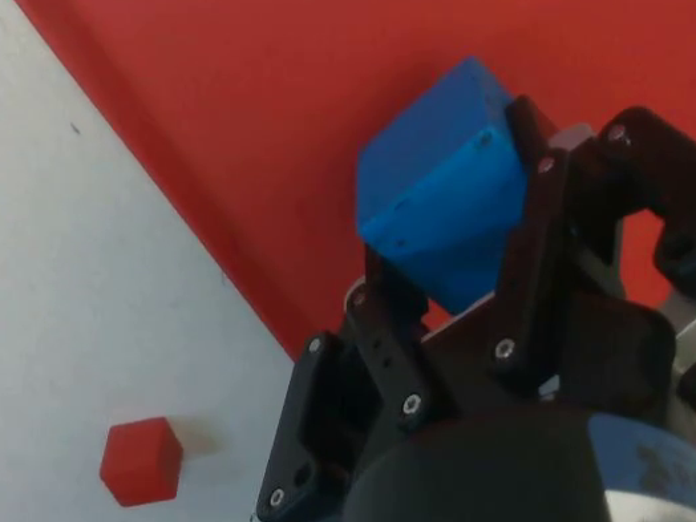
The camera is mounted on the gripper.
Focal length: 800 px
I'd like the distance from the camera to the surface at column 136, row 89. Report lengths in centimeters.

About 29.3 centimeters

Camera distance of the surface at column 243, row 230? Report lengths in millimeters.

About 332 millimeters

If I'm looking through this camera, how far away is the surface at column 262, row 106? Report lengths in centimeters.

About 30.0 centimeters

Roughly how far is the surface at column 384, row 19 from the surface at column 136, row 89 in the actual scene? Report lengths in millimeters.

About 91 millimeters

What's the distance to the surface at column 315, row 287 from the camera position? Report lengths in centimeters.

About 35.2 centimeters

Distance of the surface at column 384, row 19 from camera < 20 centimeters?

No

